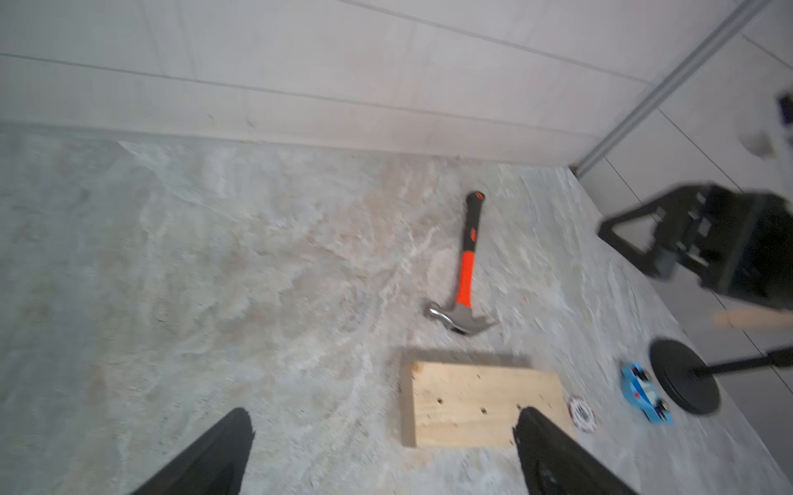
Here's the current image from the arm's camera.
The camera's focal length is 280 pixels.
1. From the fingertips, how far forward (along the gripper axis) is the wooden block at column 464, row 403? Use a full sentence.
The approach-axis offset between the TCP and the wooden block at column 464, row 403 is 13.6 cm.
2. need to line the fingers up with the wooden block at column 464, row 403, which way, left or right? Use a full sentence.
Compared with the jaws, the wooden block at column 464, row 403 is off to the right.
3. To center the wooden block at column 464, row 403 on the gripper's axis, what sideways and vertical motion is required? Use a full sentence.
To line the gripper up with the wooden block at column 464, row 403 in its own frame, it should move 8.4 cm right and 17.3 cm down.
